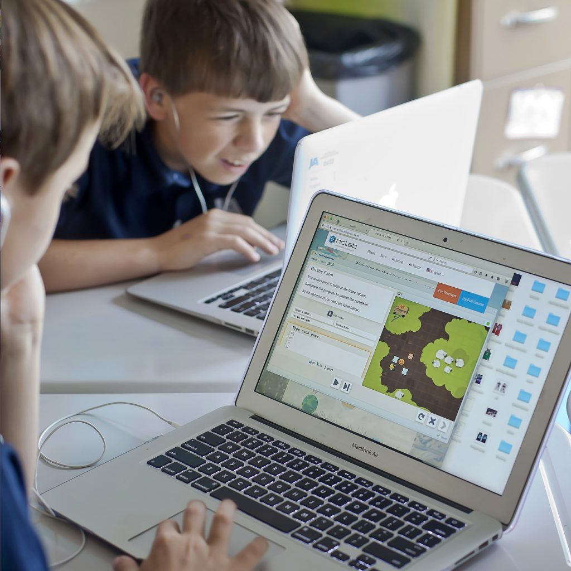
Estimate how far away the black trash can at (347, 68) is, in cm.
356.5
